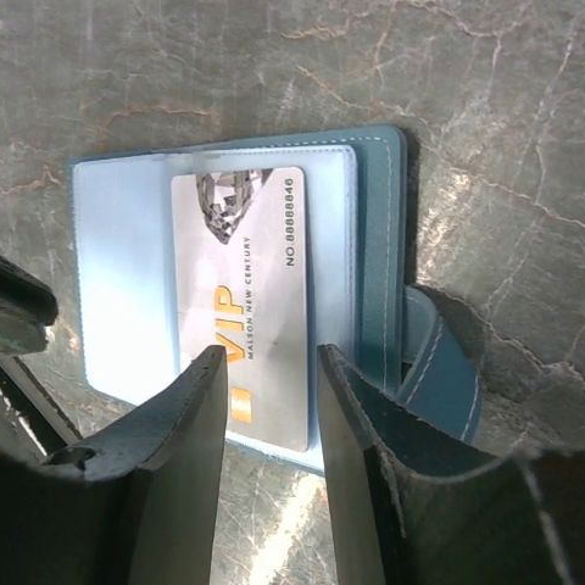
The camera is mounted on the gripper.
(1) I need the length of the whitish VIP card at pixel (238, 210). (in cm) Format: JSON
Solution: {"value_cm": 8.5}
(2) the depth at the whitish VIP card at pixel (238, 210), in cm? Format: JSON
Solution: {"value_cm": 16.1}
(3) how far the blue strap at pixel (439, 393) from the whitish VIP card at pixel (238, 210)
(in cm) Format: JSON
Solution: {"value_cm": 7.9}
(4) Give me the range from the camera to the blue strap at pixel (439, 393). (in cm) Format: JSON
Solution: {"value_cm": 12.4}
